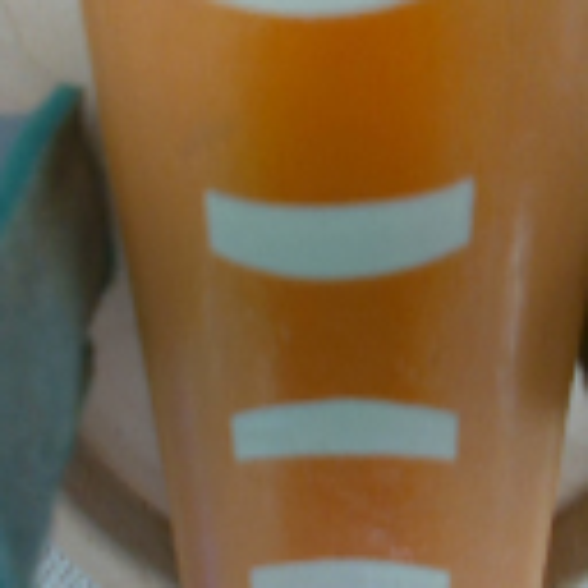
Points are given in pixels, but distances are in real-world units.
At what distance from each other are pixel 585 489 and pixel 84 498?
0.246ft

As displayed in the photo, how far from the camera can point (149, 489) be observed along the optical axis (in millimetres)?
93

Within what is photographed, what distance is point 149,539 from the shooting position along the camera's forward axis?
0.300 ft

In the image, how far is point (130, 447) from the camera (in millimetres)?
89

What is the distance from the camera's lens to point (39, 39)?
0.201 ft

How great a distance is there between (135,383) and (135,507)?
0.71 inches

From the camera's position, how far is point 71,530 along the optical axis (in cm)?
8.7

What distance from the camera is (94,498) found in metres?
0.089

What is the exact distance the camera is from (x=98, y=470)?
0.295 feet

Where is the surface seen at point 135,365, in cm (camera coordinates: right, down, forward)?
(-2.3, 0.7, 8.3)

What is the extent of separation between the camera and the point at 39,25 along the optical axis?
6.1cm

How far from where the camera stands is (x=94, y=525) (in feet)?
0.288

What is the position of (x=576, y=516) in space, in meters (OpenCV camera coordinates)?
(0.041, 0.023, 0.081)

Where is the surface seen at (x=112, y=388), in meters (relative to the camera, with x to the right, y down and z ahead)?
(-0.027, 0.010, 0.085)
